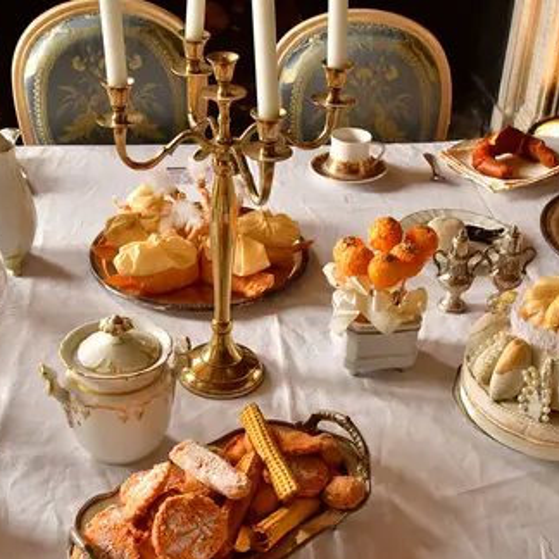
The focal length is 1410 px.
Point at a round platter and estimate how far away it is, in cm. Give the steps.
Pixel: (199, 288)
Edges: (104, 287), (301, 276)
Size in the image = √((301 − 104)² + (287 − 276)²) = 197 px
Actual size ≈ 22.1 cm
Depth = focal length × actual size / size in the image = 1410 × 22.1 / 197 = 158.2 cm
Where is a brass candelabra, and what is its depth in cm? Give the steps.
Pixel: (228, 161)
Edges: (221, 395), (225, 54)
Size in the image = √((225 − 221)² + (395 − 54)²) = 341 px
Actual size ≈ 32.9 cm
Depth = focal length × actual size / size in the image = 1410 × 32.9 / 341 = 136.0 cm
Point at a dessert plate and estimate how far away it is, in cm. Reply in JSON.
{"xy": [257, 558], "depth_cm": 121.2}
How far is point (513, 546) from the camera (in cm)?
127.5
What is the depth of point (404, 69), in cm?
212.7
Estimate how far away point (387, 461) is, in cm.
137.1
